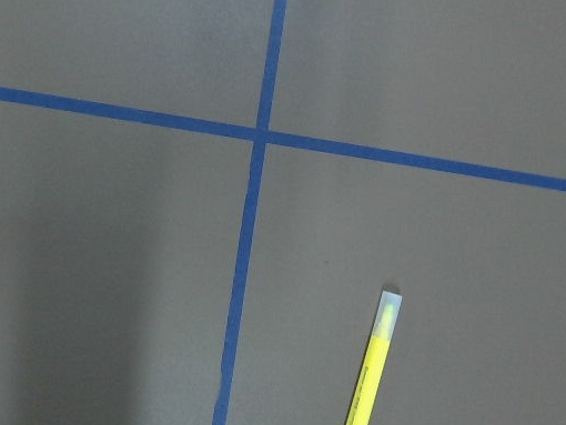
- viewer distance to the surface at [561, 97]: 438 mm
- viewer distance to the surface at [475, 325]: 420 mm
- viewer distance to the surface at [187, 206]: 392 mm
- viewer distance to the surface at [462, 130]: 425 mm
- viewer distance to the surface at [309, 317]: 402 mm
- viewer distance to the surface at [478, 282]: 422 mm
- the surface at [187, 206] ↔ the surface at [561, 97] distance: 325 mm
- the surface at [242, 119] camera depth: 401 mm
